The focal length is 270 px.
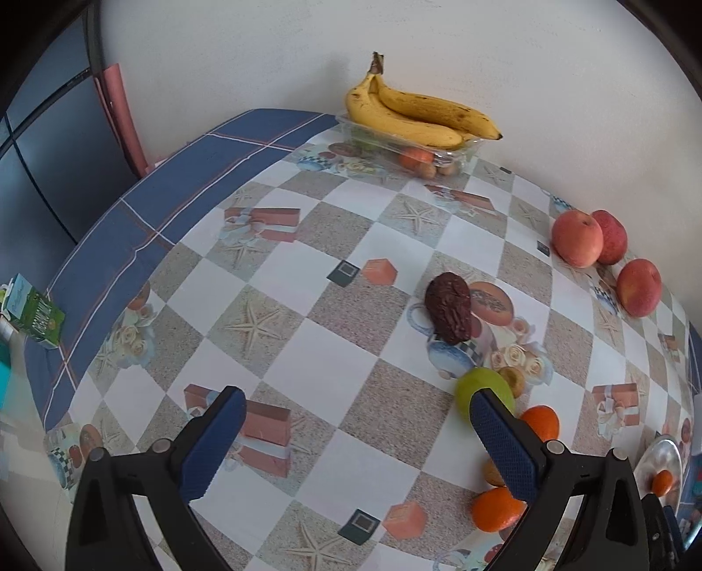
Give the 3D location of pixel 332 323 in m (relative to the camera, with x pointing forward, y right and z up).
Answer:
(0.213, -0.018, -0.011)

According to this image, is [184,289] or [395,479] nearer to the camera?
[395,479]

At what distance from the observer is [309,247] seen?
24.7 centimetres

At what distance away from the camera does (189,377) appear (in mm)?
185

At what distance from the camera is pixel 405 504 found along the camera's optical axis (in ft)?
0.48

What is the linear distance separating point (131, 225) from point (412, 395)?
42.2 cm

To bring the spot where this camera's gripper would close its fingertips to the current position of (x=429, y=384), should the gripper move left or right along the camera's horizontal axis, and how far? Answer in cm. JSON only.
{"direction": "right", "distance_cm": 5.6}

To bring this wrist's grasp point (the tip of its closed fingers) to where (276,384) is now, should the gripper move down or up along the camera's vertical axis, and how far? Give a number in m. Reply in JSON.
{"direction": "down", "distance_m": 0.021}

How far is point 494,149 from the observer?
0.33m

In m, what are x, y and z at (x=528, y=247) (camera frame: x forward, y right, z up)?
(0.260, 0.201, 0.071)

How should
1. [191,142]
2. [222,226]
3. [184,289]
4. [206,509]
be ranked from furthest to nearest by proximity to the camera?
[191,142]
[222,226]
[184,289]
[206,509]

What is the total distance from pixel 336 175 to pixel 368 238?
12.0 cm

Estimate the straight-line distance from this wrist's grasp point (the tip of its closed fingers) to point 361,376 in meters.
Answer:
0.06

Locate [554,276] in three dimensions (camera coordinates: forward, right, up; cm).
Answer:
(23.9, 22.2, 3.7)

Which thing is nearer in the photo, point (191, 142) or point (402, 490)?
point (402, 490)

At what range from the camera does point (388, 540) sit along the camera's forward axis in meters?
0.13

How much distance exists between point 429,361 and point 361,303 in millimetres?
72

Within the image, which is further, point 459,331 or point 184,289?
point 184,289

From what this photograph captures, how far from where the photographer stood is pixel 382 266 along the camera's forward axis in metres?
0.24

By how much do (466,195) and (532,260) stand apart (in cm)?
11.9

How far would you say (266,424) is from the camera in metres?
0.17

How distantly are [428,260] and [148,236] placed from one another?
34.2 cm

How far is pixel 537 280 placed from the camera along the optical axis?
23.5cm

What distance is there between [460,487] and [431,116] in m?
0.40

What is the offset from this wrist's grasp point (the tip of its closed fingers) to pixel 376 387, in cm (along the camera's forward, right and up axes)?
(5.9, 1.5, -2.2)

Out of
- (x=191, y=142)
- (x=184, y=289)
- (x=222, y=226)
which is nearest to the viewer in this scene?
(x=184, y=289)

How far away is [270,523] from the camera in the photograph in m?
0.14
